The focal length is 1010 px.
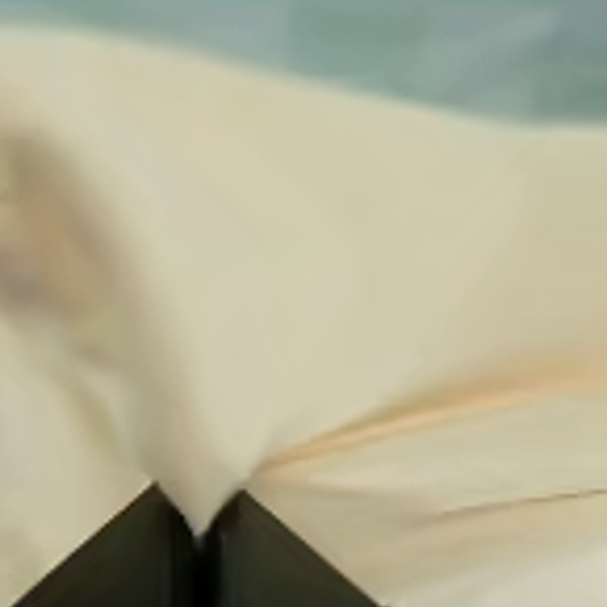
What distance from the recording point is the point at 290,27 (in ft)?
0.804

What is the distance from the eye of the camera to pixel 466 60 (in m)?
0.268

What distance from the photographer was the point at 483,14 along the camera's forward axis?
0.265 meters

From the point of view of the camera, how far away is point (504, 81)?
274mm

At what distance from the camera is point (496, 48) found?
27.0 cm

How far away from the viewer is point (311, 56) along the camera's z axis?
0.251 m
